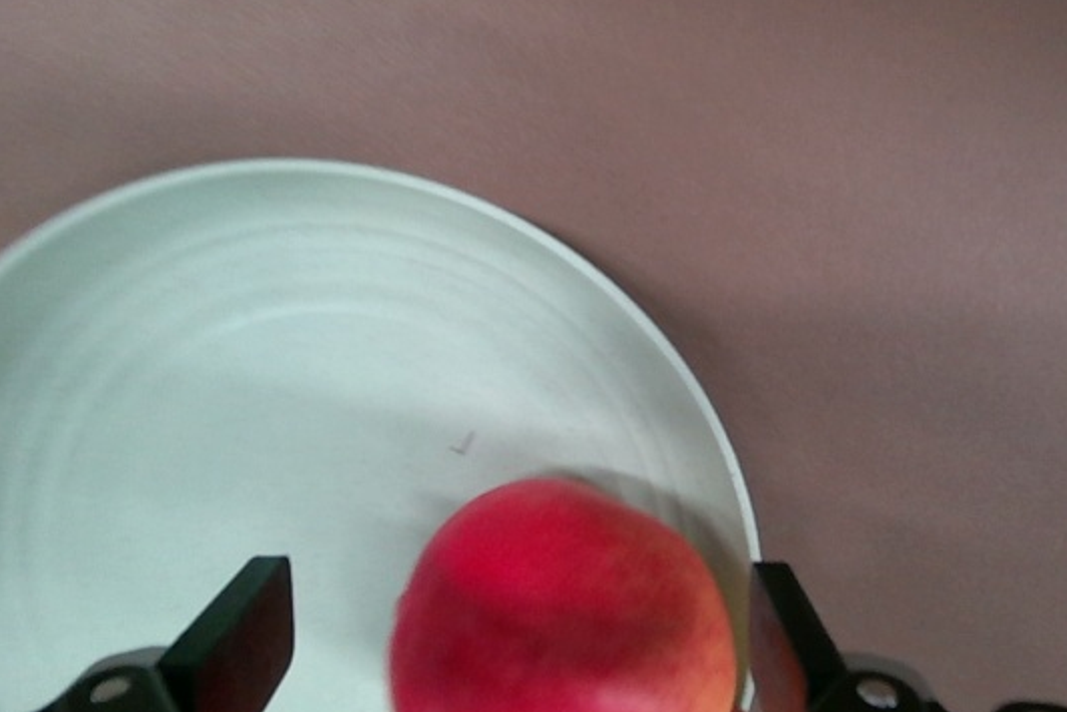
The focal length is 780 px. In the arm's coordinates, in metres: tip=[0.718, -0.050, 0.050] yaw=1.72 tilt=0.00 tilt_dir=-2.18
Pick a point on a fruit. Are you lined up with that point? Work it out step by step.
Fruit: at (562, 634)
Spot straight below the gripper: (527, 578)
Gap right in the image: about 0.007 m
Gap up in the image: about -0.007 m
Image right, in the arm's axes = (cos(yaw), sin(yaw)) = (cos(1.72), sin(1.72)) = (-0.149, 0.989)
Image up, in the arm's axes = (-sin(yaw), cos(yaw)) = (-0.989, -0.149)
Move = gap right * image right + gap up * image up = 0.007 * (-0.149, 0.989) + (-0.007) * (-0.989, -0.149) = (0.006, 0.008) m
New position = tip + move = (0.718, -0.050) + (0.006, 0.008) = (0.724, -0.042) m
Length of the move = sqrt(0.006^2 + 0.008^2) = 0.010 m
Lined up (within 0.02 m)? 0.010 < 0.02, so yes
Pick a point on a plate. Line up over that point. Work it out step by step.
Plate: at (231, 394)
Spot straight below the gripper: (527, 578)
Gap right in the image: about -0.082 m
Gap up in the image: about 0.029 m
Image right, in the arm's axes = (cos(yaw), sin(yaw)) = (cos(1.72), sin(1.72)) = (-0.149, 0.989)
Image up, in the arm's axes = (-sin(yaw), cos(yaw)) = (-0.989, -0.149)
Move = gap right * image right + gap up * image up = -0.082 * (-0.149, 0.989) + 0.029 * (-0.989, -0.149) = (-0.016, -0.085) m
New position = tip + move = (0.718, -0.050) + (-0.016, -0.085) = (0.702, -0.135) m
Length of the move = sqrt((-0.016)^2 + (-0.085)^2) = 0.086 m
Already lined up (within 0.02 m)? 0.086 >= 0.02, so no
